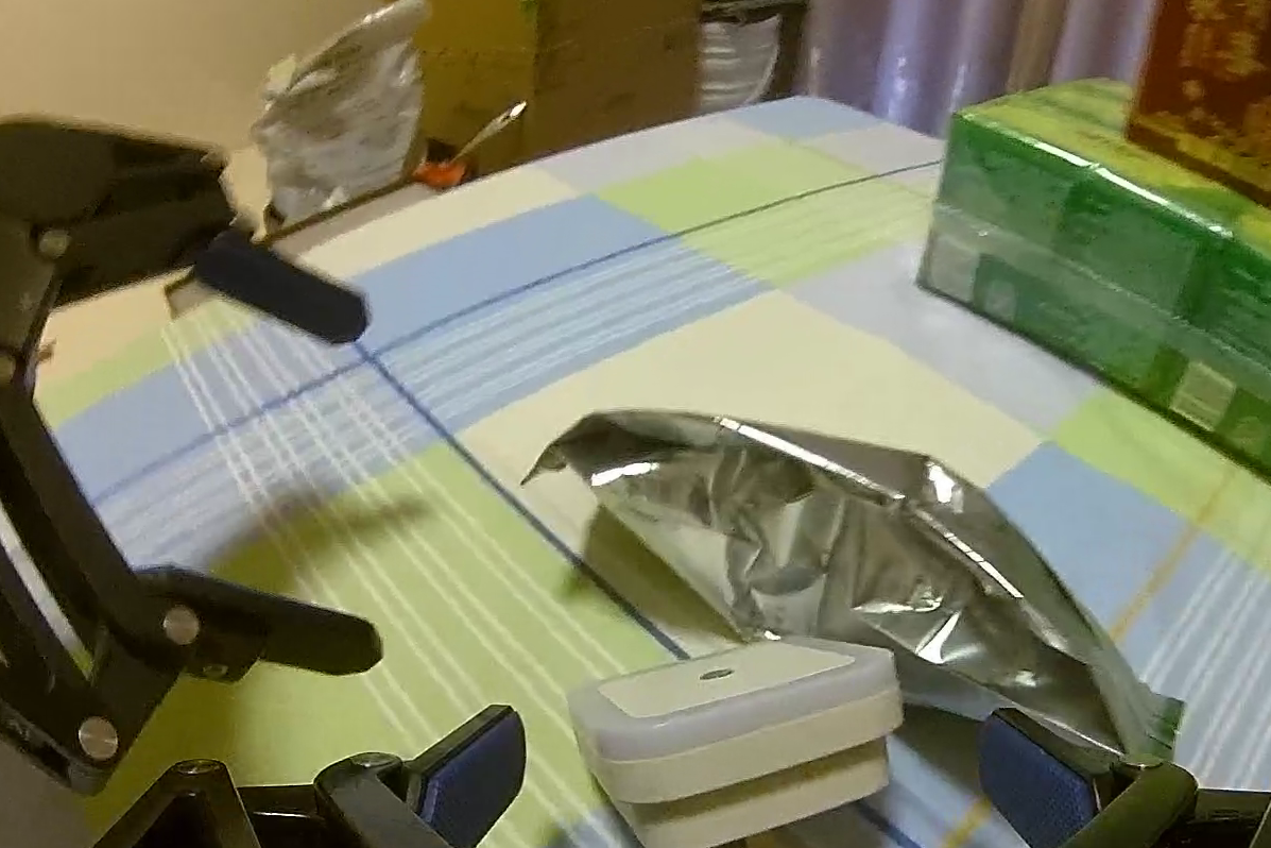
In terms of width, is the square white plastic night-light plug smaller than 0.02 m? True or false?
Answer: false
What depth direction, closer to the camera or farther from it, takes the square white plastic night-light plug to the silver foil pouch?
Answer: farther
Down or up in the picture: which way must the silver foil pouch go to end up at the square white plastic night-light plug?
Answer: down
